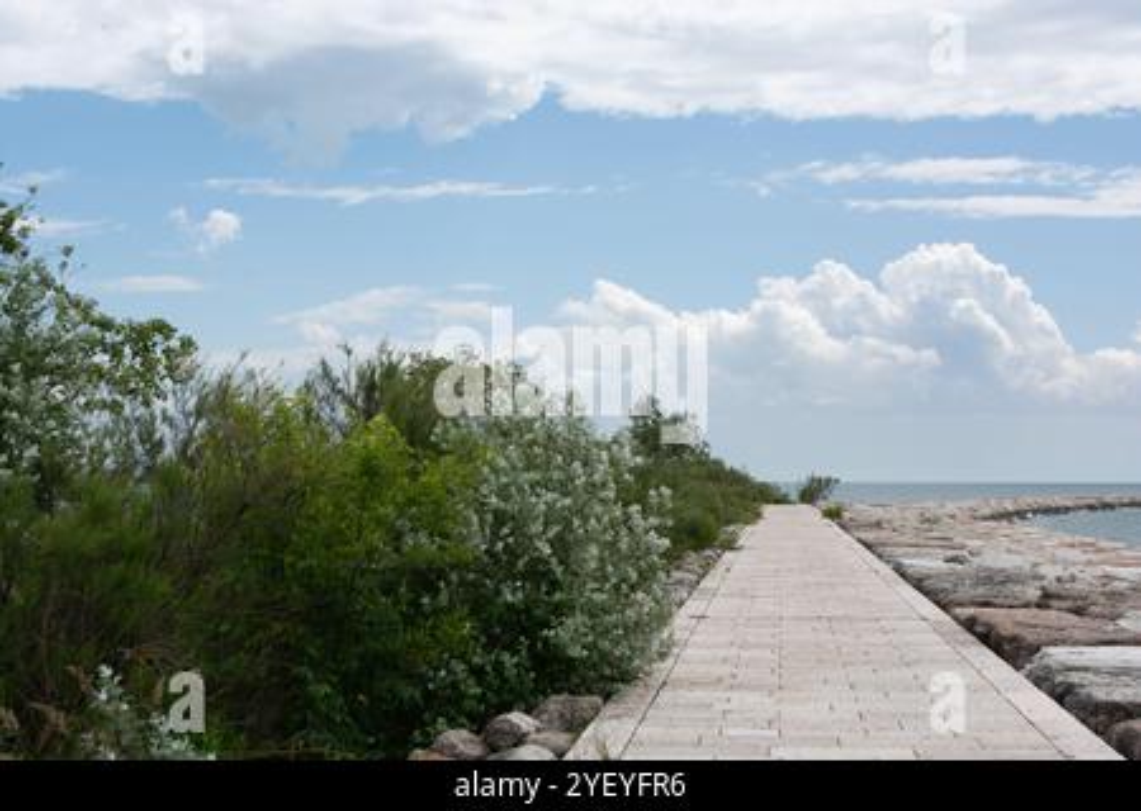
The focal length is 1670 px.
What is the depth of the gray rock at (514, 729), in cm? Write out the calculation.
Edges: (486, 745), (537, 720)
Real span ~ 32.4 cm
Span in pixels = sqrt((537 - 486)**2 + (745 - 720)**2) = 57 px
Distance = focal length * real span / span in pixels = 1670 * 32.4 / 57 = 949.3 cm
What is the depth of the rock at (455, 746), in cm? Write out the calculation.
Edges: (429, 746), (487, 746)
Real span ~ 32.1 cm
Span in pixels = 487 - 429 = 58 px
Distance = focal length * real span / span in pixels = 1670 * 32.1 / 58 = 924.3 cm
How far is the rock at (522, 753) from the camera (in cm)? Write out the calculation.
Edges: (490, 756), (556, 755)
Real span ~ 34.1 cm
Span in pixels = sqrt((556 - 490)**2 + (756 - 755)**2) = 66 px
Distance = focal length * real span / span in pixels = 1670 * 34.1 / 66 = 862.8 cm
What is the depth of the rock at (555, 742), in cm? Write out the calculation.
Edges: (527, 742), (574, 742)
Real span ~ 26.0 cm
Span in pixels = 574 - 527 = 47 px
Distance = focal length * real span / span in pixels = 1670 * 26.0 / 47 = 923.8 cm
